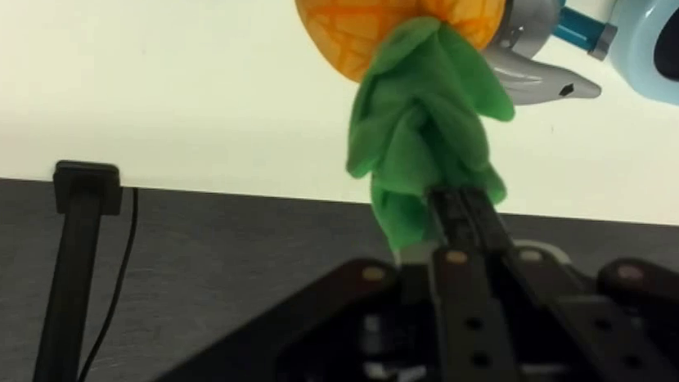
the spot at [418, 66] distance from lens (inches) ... 7
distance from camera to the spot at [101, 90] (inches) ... 16
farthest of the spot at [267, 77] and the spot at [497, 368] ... spot at [267, 77]
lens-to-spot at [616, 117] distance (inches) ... 20
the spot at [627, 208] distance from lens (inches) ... 24
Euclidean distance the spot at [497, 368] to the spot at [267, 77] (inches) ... 14
